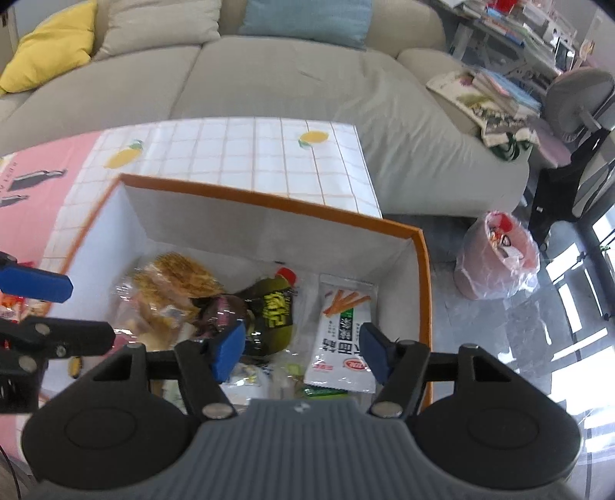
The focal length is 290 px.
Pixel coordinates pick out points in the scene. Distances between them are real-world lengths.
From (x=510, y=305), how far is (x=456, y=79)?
865 mm

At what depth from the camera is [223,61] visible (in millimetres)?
607

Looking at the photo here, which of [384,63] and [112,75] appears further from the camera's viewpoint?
[384,63]

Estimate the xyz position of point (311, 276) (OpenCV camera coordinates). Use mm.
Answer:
(8, 18, 322)

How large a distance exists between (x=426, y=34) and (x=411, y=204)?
0.854 m

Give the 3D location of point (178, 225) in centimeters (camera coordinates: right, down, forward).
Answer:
(-13.1, -3.6, 28.1)

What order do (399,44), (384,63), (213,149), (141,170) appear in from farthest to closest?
1. (399,44)
2. (384,63)
3. (213,149)
4. (141,170)

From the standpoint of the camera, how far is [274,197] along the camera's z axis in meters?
0.233

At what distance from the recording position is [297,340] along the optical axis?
27.3 cm

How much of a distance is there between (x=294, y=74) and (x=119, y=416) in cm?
72.0

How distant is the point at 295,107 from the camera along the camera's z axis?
524mm

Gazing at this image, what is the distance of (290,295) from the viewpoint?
0.256m

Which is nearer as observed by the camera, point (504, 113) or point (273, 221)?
point (273, 221)

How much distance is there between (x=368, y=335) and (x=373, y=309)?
7.91 inches

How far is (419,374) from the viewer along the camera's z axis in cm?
7.3

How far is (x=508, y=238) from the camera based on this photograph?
0.720 m

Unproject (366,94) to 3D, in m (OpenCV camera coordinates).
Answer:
(0.146, -0.386, 0.582)

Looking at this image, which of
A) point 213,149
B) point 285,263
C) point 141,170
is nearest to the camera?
point 285,263

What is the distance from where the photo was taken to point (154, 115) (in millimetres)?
487

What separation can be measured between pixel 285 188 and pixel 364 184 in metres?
0.133

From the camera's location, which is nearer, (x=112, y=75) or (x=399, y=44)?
(x=112, y=75)

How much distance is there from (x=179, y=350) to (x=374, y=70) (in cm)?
82.6

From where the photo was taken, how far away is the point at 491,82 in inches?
23.67
